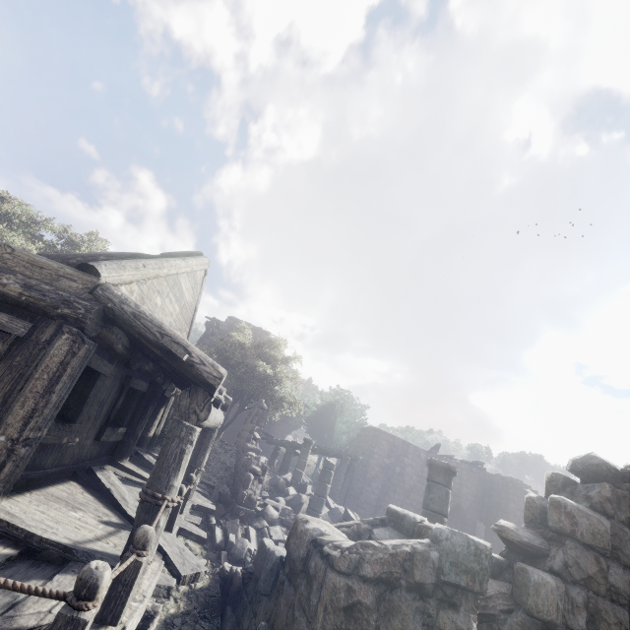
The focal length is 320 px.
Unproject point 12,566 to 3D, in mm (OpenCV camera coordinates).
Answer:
(-3192, 2653, 3322)

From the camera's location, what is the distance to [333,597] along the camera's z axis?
2.46 metres

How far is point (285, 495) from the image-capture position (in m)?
13.9

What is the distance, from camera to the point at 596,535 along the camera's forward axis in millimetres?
3648

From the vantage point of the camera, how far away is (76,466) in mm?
6121

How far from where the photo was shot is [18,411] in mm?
3994

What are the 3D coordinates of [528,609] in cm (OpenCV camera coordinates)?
(212, 293, 313)

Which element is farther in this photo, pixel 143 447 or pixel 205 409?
pixel 143 447

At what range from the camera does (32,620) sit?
2637 mm

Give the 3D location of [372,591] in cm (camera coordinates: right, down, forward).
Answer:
(46, 222, 254)

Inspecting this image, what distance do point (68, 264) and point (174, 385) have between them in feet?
20.8

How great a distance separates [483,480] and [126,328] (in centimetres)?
2905

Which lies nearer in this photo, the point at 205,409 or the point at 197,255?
the point at 205,409

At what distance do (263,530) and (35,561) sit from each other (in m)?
6.97

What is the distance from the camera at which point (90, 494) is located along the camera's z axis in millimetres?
5641

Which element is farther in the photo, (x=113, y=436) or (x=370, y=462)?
(x=370, y=462)

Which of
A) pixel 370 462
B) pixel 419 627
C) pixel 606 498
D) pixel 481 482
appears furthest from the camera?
pixel 481 482

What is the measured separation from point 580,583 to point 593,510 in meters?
0.83

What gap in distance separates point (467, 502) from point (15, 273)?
2928 centimetres

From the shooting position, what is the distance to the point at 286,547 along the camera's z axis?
3.54 metres

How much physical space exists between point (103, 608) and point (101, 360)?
3910 millimetres

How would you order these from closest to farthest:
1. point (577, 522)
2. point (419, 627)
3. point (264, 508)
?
1. point (419, 627)
2. point (577, 522)
3. point (264, 508)

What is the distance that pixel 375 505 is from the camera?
71.4ft
